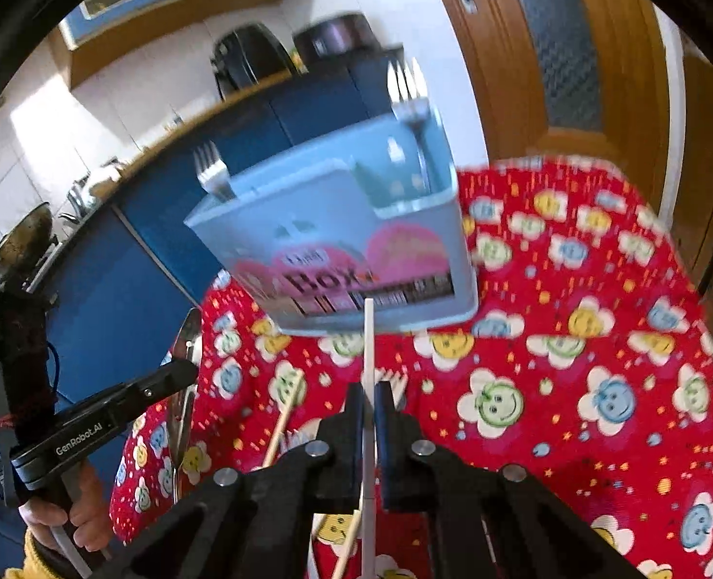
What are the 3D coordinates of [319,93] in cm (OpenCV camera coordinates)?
(-11.7, -60.4, 76.3)

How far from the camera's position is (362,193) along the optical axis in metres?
0.14

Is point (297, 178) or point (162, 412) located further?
point (162, 412)

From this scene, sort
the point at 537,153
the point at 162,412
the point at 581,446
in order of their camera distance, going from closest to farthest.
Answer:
the point at 581,446 → the point at 162,412 → the point at 537,153

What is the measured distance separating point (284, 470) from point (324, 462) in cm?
1.2

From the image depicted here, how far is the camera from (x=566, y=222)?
23.0 cm

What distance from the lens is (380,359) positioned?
7.71 inches

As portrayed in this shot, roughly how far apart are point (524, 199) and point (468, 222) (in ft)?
0.24

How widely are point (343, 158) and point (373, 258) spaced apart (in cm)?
7.8

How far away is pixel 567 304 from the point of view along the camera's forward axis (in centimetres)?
17.7

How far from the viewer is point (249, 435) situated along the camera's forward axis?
199 millimetres

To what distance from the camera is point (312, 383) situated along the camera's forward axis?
0.20 m

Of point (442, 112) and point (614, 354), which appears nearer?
point (614, 354)

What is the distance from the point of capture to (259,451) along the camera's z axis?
0.19m

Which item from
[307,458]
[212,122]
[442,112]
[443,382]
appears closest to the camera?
[307,458]

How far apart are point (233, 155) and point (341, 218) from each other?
61.1 cm

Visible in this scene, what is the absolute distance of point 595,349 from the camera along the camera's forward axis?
131 millimetres

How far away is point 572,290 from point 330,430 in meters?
0.20

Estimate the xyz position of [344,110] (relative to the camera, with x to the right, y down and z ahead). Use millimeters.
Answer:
(-45, -599, 857)

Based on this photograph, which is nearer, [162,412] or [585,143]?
[162,412]

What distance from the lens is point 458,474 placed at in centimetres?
6.1

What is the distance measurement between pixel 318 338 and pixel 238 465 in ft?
0.39

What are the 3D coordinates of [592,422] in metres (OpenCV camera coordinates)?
(0.128, 0.068, 0.110)
